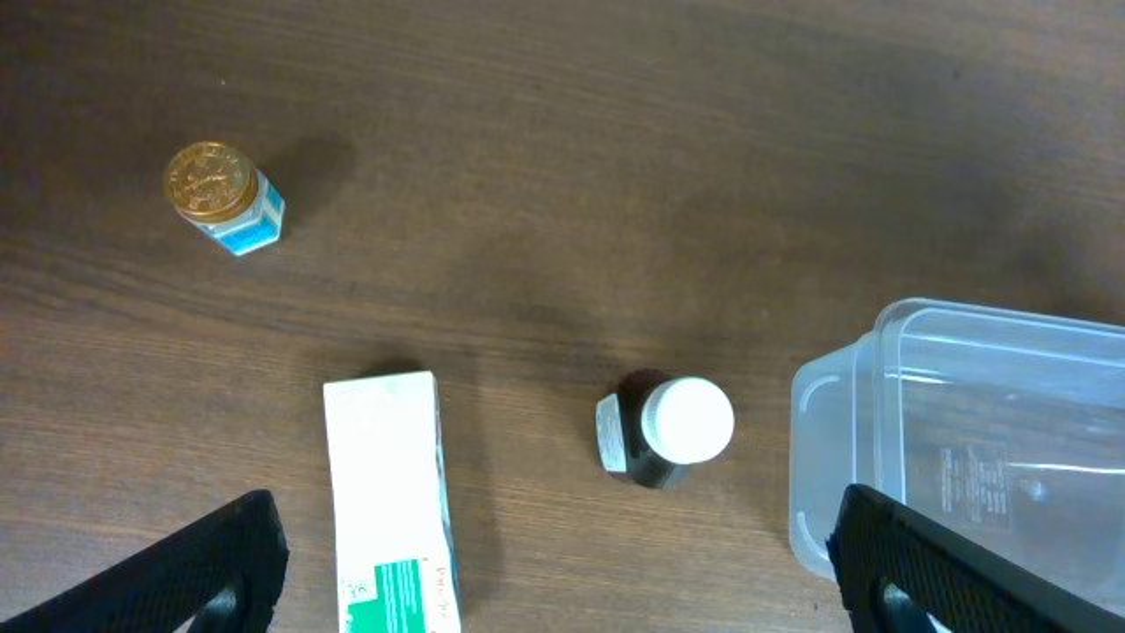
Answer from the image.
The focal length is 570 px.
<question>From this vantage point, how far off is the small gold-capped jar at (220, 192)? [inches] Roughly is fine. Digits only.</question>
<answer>10</answer>
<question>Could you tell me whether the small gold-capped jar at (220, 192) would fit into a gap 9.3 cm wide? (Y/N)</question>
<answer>Y</answer>
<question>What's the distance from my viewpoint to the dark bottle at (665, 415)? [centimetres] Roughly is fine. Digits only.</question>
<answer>20</answer>
